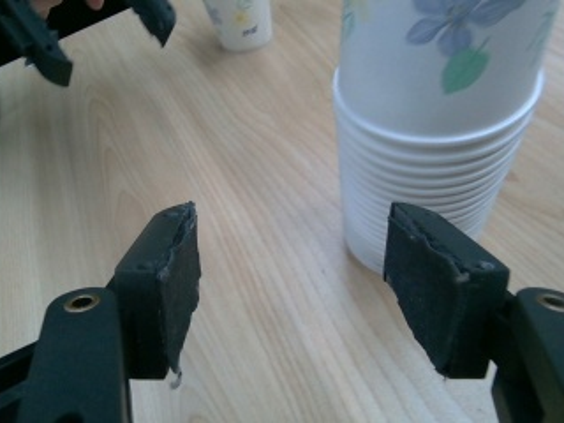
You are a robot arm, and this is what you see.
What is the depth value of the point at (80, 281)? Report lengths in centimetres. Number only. 24.6
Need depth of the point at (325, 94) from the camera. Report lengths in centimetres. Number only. 31.3
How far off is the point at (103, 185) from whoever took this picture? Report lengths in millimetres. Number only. 296
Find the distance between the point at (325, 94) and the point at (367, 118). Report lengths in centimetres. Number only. 18.8
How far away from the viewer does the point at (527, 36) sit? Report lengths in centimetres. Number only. 10.8
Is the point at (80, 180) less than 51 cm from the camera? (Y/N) Y
